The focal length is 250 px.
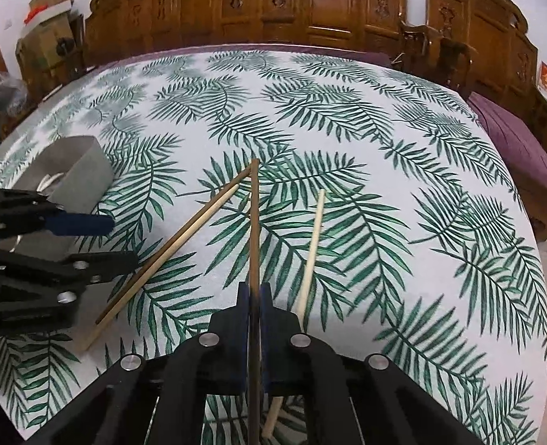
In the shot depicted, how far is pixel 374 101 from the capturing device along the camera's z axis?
13.40 inches

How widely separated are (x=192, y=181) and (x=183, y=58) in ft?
1.753

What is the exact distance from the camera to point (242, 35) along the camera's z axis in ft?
3.262

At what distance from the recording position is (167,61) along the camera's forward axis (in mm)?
540

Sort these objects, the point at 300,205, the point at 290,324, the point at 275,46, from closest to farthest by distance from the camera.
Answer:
the point at 290,324 < the point at 300,205 < the point at 275,46

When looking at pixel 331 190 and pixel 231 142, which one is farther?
pixel 231 142

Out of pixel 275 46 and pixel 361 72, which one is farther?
pixel 275 46

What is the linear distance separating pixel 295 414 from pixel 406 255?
5.57 inches

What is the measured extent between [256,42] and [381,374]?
4.392ft

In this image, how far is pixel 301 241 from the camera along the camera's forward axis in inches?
7.48

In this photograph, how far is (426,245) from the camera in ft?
0.606

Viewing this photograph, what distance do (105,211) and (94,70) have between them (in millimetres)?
1717

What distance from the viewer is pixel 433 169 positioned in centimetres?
24.4

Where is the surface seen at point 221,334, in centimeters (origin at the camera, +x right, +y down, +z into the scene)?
(-1.8, 4.1, 8.3)

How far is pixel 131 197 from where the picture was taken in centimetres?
22.4

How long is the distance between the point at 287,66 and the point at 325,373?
52.0cm

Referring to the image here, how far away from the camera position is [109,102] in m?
0.403

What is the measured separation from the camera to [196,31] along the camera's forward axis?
102.0 centimetres

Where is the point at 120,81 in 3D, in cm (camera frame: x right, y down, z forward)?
(-39.2, -37.9, 49.1)

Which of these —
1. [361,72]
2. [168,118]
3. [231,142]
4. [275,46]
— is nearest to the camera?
[231,142]

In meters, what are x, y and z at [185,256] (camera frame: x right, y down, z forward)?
(-0.067, 0.026, 0.183)

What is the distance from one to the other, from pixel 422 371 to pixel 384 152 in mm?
224

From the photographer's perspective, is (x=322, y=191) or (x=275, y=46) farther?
(x=275, y=46)
